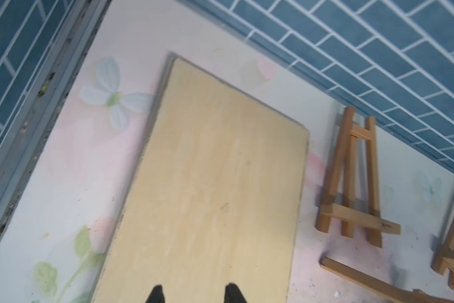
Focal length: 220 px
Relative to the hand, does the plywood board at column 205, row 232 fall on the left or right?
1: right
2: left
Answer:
1
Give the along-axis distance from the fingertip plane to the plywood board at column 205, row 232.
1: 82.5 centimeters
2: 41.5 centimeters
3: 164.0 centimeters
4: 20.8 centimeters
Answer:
4
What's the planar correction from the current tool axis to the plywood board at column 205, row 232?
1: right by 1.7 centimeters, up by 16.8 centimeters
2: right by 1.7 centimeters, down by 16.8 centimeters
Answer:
2
